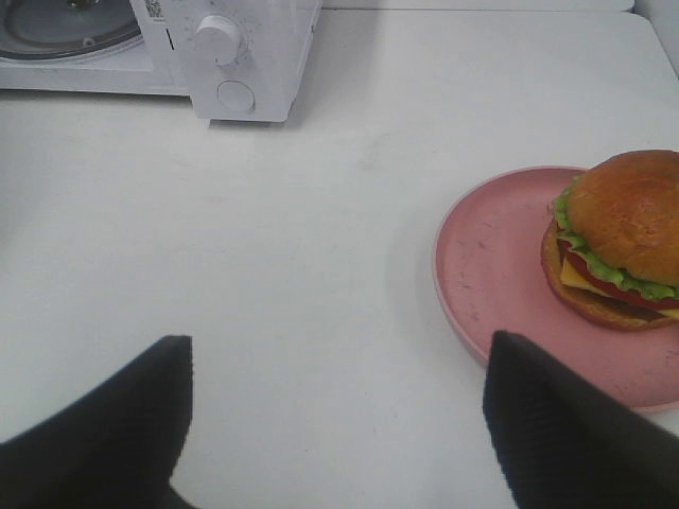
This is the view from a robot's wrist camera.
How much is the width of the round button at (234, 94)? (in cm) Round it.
3 centimetres

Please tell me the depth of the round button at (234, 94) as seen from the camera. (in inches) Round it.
19 inches

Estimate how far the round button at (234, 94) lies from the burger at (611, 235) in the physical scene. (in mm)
330 millimetres

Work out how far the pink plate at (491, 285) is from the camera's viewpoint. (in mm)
405 millimetres

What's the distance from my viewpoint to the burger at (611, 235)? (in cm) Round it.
33 centimetres

